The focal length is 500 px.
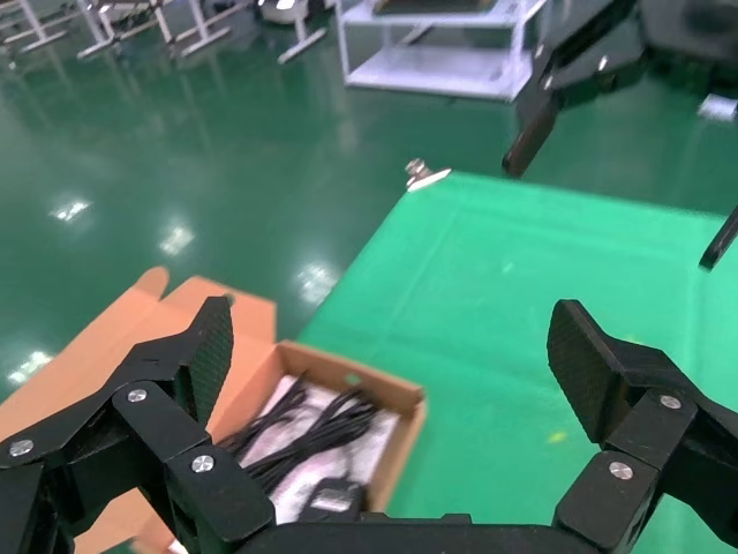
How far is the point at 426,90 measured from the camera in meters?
2.77

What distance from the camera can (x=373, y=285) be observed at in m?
0.67

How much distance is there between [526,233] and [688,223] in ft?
0.70

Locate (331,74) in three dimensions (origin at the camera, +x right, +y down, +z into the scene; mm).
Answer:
(-232, -1242, 3082)

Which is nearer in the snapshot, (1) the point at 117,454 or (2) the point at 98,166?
(1) the point at 117,454

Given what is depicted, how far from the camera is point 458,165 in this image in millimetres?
2188

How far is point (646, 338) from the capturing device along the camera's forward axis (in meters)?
0.56

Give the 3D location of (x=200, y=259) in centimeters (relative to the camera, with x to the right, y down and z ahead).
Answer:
(-63.4, -6.7, 187.3)

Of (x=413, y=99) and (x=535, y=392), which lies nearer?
(x=535, y=392)

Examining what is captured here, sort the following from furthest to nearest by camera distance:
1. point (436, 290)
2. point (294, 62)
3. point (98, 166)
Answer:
1. point (294, 62)
2. point (98, 166)
3. point (436, 290)

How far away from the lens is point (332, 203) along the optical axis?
2.07m

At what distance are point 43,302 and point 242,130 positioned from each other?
1.37 m

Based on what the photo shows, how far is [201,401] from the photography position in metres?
0.13

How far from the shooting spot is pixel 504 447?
48.6cm

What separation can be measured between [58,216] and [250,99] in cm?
131.0

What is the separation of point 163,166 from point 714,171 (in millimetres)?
2384

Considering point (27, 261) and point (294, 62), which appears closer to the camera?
point (27, 261)

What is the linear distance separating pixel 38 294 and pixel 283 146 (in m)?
1.27

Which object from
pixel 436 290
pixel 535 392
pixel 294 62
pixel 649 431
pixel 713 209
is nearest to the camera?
pixel 649 431

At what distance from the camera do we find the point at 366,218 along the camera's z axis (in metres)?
1.97

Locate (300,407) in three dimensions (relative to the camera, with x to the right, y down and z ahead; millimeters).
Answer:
(-74, 141, 539)

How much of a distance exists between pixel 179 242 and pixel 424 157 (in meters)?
1.12

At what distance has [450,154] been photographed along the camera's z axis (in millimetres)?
2268
